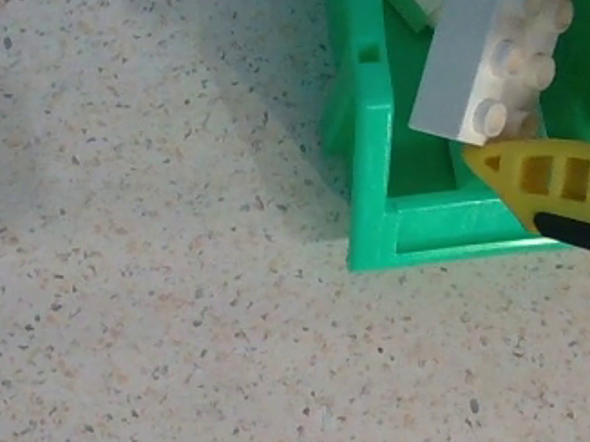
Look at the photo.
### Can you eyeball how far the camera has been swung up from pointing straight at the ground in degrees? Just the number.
16

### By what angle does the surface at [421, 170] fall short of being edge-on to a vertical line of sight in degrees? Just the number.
89

